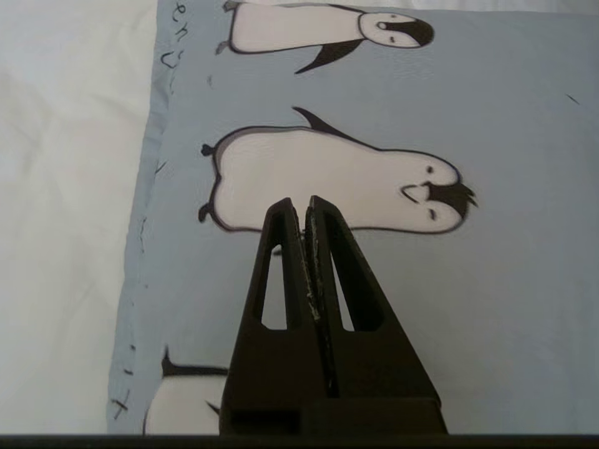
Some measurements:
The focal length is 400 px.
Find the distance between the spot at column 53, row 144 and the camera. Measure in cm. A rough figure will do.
It's roughly 34 centimetres from the lens.
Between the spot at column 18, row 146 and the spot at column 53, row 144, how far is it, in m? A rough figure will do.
Approximately 0.03 metres.
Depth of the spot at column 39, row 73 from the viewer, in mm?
371 millimetres from the camera.
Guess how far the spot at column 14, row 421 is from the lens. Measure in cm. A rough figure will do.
25 centimetres.
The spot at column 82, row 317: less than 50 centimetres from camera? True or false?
true
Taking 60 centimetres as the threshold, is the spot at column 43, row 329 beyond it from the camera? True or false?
false
